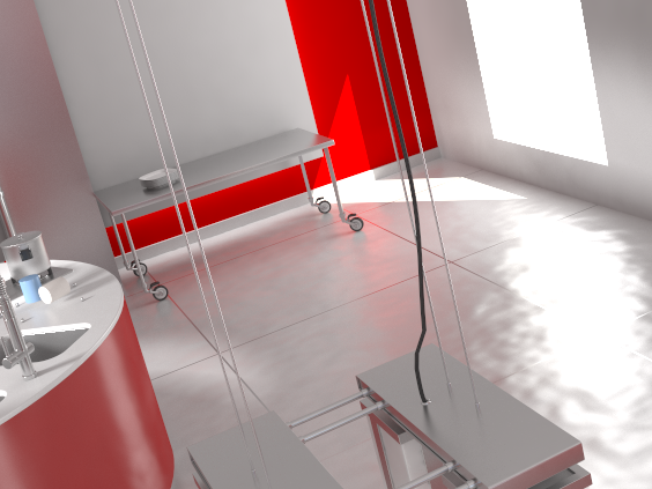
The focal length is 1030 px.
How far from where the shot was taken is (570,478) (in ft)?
3.10

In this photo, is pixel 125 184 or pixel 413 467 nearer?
pixel 413 467

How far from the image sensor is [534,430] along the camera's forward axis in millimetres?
972

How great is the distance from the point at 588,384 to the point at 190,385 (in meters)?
2.13

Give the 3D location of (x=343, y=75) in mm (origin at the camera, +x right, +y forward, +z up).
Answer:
(141, 8069, 1337)

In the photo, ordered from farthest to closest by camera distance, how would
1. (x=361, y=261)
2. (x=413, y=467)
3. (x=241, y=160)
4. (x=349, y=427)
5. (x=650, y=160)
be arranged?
(x=241, y=160), (x=361, y=261), (x=650, y=160), (x=349, y=427), (x=413, y=467)

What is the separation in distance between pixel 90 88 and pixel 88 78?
0.24ft

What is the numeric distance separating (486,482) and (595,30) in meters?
5.40

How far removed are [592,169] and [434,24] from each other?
2.03 m

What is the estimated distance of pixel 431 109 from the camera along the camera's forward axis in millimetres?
8381

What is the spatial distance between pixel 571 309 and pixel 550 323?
0.17 metres

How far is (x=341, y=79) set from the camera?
8.07 metres

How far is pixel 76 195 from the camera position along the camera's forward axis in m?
7.17

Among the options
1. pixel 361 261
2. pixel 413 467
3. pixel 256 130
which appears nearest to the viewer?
pixel 413 467

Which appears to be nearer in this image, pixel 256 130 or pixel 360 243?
pixel 360 243

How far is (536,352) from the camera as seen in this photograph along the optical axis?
4.87 meters

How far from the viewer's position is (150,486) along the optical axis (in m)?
4.17

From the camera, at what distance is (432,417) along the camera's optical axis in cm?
104

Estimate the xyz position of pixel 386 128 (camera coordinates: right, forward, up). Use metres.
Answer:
(0.49, 8.31, 0.94)

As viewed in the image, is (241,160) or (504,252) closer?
(504,252)

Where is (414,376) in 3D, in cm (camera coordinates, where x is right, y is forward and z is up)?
(10, 114, -14)

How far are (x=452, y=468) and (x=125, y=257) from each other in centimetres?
655

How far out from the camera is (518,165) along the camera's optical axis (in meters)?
7.34
